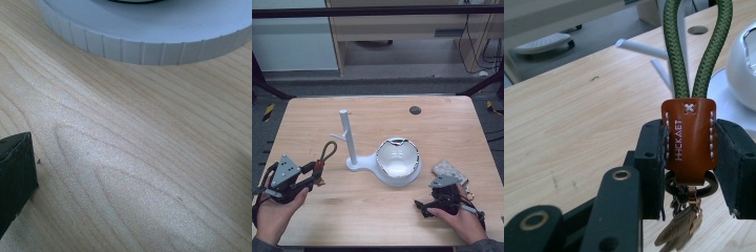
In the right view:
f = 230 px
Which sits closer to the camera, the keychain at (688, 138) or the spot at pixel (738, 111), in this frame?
The keychain at (688, 138)

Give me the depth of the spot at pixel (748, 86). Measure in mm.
251 millimetres

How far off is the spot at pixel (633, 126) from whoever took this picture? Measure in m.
0.345 metres

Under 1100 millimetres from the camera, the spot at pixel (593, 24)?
No

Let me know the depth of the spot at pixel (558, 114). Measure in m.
0.402 metres

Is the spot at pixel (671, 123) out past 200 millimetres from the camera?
No

